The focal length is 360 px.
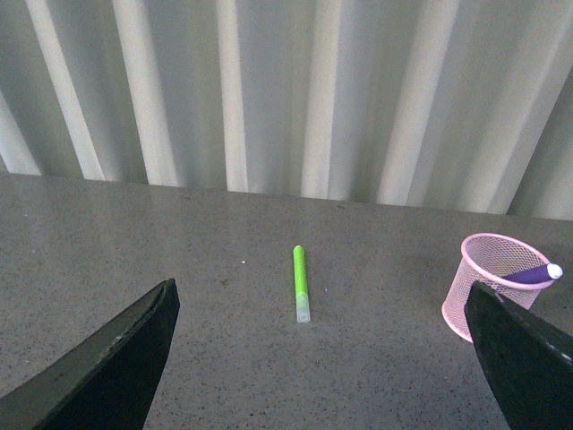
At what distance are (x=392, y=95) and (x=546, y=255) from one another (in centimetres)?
35.5

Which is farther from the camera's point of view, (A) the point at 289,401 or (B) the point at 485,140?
(B) the point at 485,140

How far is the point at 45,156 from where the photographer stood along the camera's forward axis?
717mm

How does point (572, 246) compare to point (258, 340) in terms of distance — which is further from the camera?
point (572, 246)

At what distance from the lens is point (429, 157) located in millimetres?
625

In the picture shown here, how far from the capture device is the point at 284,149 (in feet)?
2.205

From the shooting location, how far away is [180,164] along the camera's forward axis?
68.3 cm

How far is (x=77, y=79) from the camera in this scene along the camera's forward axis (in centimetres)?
59.1

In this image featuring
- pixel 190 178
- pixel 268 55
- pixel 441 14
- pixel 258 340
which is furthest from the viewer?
pixel 190 178

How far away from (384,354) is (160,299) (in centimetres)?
35.1

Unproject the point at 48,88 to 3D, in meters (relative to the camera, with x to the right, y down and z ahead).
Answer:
(-0.426, -0.236, 0.633)

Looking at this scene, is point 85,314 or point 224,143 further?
point 224,143

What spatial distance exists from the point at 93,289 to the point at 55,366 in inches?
17.16

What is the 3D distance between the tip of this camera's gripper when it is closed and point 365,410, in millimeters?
284

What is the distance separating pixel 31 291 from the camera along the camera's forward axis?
44.0 cm

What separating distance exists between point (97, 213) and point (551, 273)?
635 millimetres

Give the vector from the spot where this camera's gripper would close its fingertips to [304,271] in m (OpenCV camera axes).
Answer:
(0.016, 0.048, 0.380)

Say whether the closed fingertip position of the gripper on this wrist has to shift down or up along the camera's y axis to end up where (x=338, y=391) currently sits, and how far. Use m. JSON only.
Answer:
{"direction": "down", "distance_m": 0.145}

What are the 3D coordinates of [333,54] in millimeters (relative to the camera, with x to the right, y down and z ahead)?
(71, -250, 537)

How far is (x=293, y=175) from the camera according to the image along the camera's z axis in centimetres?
69.5

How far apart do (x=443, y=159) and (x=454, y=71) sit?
0.530 ft

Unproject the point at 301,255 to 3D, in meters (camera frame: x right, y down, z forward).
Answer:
(0.021, 0.050, 0.507)

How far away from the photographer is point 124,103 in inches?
25.67

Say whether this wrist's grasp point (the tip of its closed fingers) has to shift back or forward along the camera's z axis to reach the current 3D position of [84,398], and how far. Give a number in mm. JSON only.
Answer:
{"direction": "back", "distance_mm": 41}

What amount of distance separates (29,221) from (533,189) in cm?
88.7

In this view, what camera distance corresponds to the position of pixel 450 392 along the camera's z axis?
35.0 centimetres

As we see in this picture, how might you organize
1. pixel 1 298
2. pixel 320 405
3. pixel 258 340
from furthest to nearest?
pixel 1 298 → pixel 258 340 → pixel 320 405
